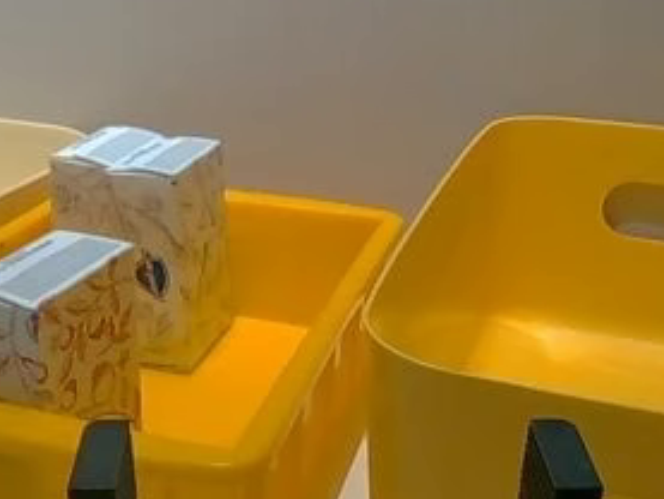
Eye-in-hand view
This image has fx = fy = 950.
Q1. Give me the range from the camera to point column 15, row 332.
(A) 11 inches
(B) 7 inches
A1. (A) 11 inches

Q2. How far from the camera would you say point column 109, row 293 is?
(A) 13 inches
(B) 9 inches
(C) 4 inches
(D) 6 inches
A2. (A) 13 inches

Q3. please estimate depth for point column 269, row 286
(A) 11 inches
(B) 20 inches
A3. (B) 20 inches

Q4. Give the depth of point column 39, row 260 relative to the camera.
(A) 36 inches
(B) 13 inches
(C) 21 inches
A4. (B) 13 inches

